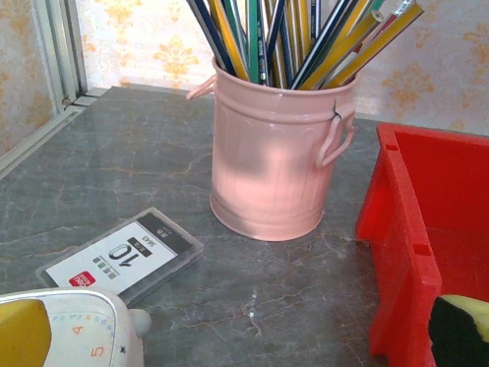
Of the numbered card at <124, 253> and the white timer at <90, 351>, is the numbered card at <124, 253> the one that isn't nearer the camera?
Yes.

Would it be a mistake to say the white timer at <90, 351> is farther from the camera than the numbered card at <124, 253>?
Yes.

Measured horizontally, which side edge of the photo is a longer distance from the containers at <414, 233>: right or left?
Left.

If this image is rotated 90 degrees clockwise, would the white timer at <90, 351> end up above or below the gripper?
Above.

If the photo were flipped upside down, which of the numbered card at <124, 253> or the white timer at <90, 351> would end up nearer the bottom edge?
The numbered card.

